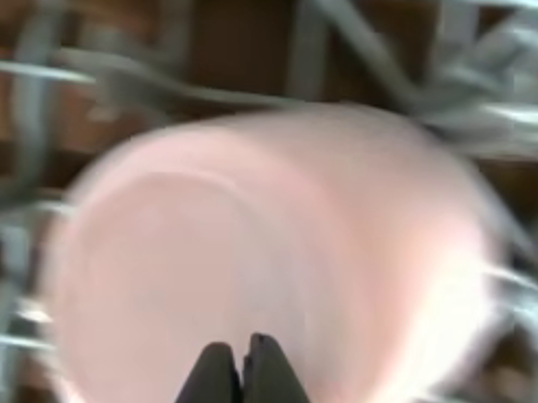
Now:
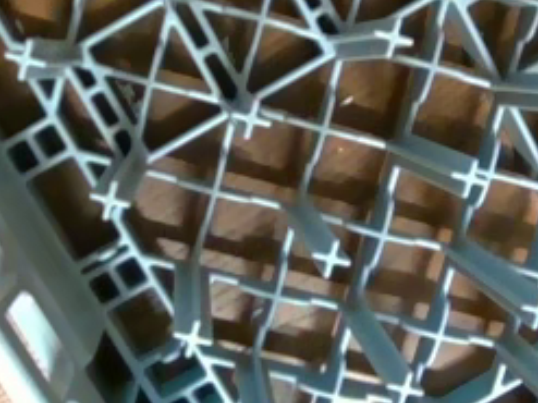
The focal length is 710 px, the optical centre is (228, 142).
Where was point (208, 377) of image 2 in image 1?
out of view
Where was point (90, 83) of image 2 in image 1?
out of view
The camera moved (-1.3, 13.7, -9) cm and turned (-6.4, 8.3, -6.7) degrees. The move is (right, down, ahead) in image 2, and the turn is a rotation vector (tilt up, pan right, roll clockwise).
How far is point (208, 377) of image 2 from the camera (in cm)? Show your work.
In image 1: out of view, so can't triangulate
Depth by eye ≈ 31.7 cm
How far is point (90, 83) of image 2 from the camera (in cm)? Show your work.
In image 1: out of view, so can't triangulate
Depth by eye ≈ 30.4 cm
